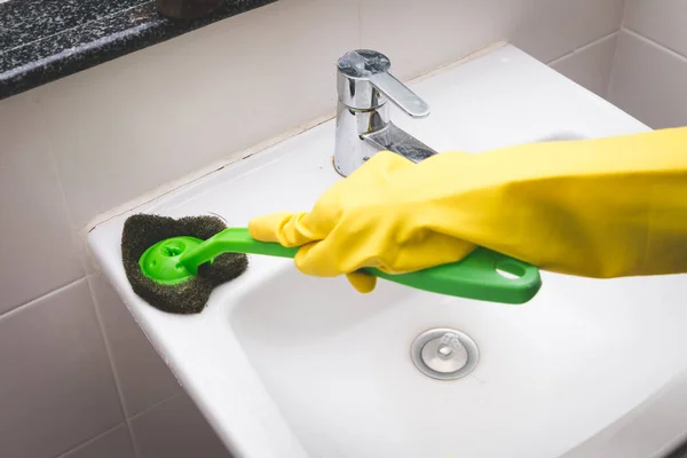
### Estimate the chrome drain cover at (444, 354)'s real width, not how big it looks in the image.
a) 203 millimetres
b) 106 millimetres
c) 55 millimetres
c) 55 millimetres

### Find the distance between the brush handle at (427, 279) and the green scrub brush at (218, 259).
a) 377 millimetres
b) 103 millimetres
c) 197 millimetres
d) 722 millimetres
c) 197 millimetres

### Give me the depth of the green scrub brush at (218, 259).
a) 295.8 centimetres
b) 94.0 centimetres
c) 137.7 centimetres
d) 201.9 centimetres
b) 94.0 centimetres

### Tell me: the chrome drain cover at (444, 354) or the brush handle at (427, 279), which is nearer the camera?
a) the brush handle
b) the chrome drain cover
a) the brush handle

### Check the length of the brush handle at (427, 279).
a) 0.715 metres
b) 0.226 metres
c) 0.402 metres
b) 0.226 metres

